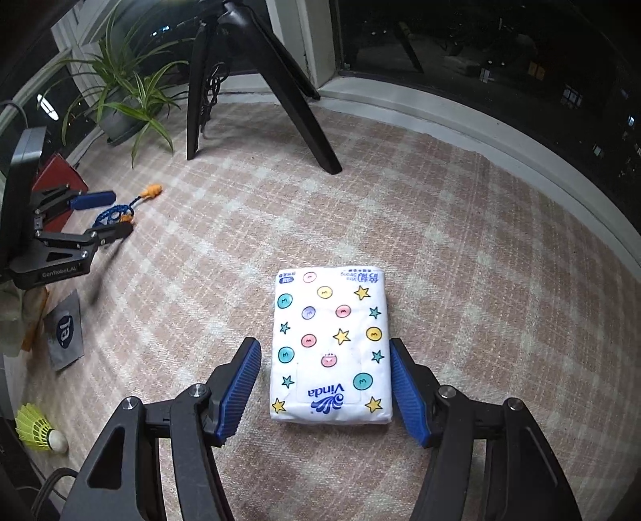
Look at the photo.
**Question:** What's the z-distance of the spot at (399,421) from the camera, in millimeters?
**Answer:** 112 mm.

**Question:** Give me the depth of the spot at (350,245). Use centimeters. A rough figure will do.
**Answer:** 16 cm.

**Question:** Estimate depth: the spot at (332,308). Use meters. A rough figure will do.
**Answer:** 0.11 m.

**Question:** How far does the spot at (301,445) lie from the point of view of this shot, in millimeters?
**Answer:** 112 mm.

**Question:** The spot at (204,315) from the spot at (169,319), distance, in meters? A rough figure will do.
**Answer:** 0.03 m.

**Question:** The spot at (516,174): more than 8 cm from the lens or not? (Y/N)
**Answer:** Y.

